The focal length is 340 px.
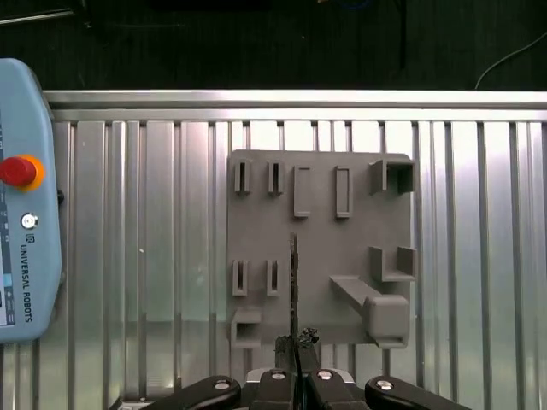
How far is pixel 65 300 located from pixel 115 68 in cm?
105.4

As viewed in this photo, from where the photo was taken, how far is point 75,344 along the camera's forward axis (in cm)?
37.8

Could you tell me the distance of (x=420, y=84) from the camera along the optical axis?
121.9cm

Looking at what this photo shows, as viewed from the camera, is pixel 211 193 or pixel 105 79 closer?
pixel 211 193

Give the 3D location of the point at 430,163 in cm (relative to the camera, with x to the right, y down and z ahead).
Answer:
(18.5, -5.4, 39.5)

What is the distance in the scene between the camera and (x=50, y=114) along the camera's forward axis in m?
0.364

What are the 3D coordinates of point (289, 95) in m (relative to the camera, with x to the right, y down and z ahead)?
(0.020, -0.132, 0.390)

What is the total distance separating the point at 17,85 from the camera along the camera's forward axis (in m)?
0.345

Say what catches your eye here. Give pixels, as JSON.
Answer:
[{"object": "ram", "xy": [295, 273]}]

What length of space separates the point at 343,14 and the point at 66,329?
1.283m

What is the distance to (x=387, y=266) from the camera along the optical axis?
14.90 inches

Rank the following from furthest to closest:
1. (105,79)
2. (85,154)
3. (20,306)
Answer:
(105,79) → (85,154) → (20,306)

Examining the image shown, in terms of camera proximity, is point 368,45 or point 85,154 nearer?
point 85,154

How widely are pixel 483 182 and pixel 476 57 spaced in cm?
111.8

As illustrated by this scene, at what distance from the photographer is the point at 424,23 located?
1233 mm

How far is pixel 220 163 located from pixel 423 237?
249mm

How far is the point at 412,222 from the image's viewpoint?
39.3cm

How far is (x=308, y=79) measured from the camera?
3.930 feet
